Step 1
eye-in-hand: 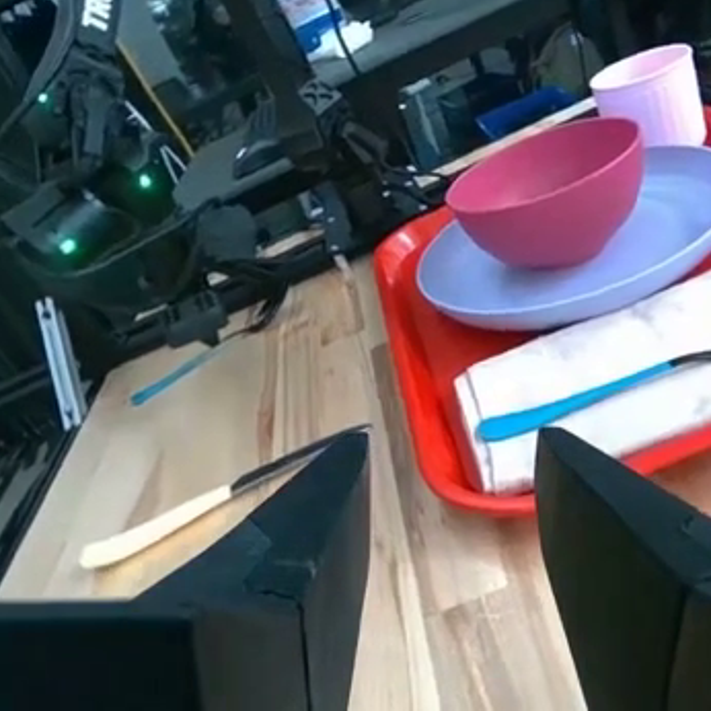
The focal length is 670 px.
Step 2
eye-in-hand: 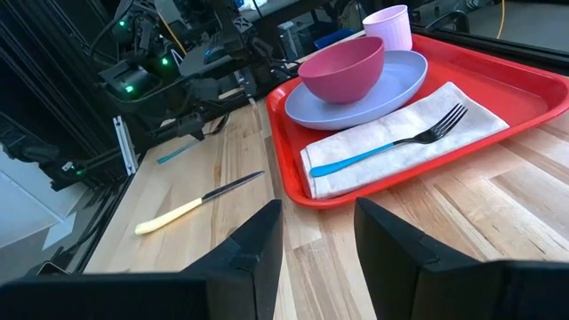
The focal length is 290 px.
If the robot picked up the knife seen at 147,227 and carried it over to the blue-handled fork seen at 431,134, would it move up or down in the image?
up
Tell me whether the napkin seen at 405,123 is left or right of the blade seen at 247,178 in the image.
right
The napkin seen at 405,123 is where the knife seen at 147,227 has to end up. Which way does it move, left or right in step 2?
right
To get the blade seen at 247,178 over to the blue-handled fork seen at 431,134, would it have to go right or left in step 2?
right
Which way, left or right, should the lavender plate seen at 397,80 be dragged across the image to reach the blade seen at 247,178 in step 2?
left
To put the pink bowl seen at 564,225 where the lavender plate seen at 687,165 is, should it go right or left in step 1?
right
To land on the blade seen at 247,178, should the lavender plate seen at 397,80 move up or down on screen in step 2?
down
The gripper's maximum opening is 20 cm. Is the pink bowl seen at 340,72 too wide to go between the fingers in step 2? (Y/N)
N
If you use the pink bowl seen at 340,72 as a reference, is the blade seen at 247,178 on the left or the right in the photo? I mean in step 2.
left
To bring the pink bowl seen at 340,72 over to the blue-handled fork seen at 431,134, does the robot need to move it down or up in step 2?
down
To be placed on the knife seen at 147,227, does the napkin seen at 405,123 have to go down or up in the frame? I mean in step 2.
down
